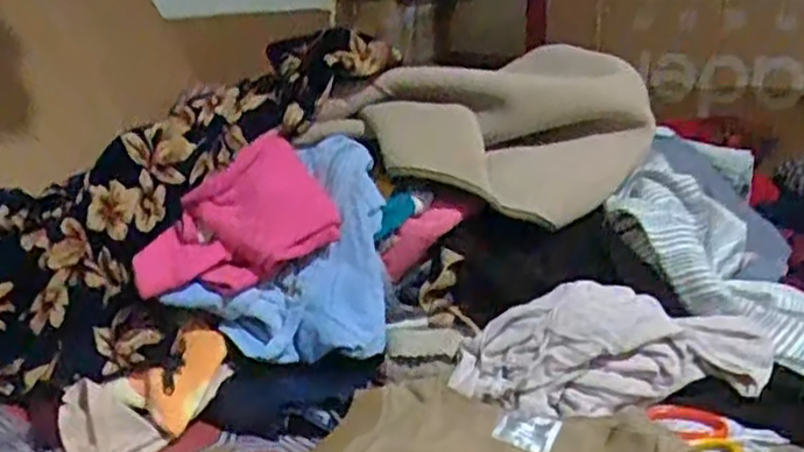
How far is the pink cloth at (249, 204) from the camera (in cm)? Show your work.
Edge pixels: (142, 298), (308, 168)
Actual span ≈ 21.5 cm
Span in the image = sqrt((308 - 142)^2 + (298 - 168)^2) = 211 px
Focal length ≈ 820 px
Distance from the camera = focal length * actual span / span in the image = 820 * 21.5 / 211 = 83.6 cm
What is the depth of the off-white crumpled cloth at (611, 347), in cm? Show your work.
Edge pixels: (460, 347), (774, 349)
Actual span ≈ 29.7 cm
Span in the image = sqrt((774 - 460)^2 + (349 - 347)^2) = 314 px
Distance from the camera = focal length * actual span / span in the image = 820 * 29.7 / 314 = 77.6 cm
